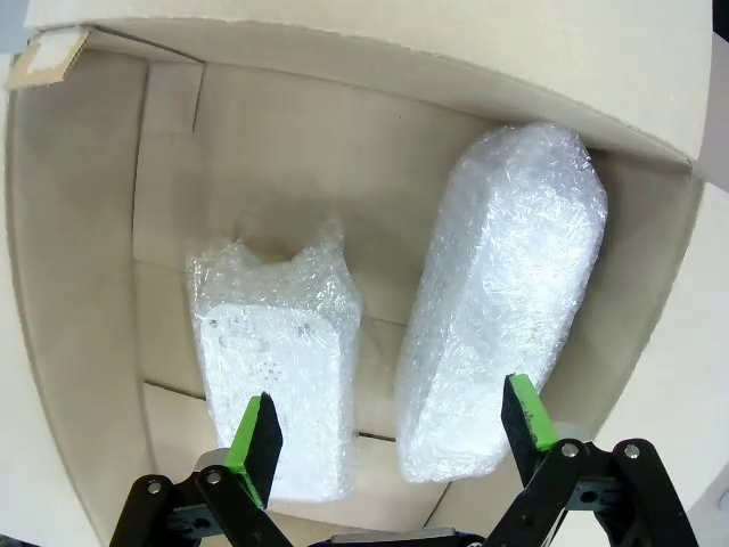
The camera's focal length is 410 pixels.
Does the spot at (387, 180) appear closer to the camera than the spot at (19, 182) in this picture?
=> no
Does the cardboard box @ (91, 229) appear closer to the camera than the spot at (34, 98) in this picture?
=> no
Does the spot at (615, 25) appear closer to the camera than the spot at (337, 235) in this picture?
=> yes
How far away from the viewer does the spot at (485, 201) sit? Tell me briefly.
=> Roughly 13.9 centimeters.
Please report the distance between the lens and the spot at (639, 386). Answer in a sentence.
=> It's about 13.0 centimeters away.
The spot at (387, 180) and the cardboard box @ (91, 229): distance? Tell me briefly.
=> Estimated: 16.1 centimeters.
